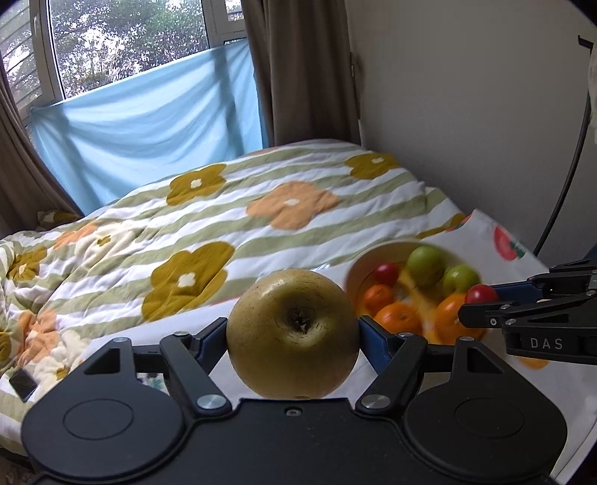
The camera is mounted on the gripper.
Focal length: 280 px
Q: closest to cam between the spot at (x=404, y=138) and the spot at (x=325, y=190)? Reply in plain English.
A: That would be the spot at (x=325, y=190).
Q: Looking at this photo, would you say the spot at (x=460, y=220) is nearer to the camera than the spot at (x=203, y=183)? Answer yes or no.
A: yes
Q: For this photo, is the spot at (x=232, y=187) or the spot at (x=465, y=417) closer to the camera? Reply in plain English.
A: Going with the spot at (x=465, y=417).
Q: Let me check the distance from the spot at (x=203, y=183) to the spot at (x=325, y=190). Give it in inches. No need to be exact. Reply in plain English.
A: Around 20in.
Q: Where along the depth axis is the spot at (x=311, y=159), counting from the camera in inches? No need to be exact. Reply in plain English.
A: Estimated at 44in.
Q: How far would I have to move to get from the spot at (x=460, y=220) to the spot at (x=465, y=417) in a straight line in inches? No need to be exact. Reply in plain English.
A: Just about 31in.
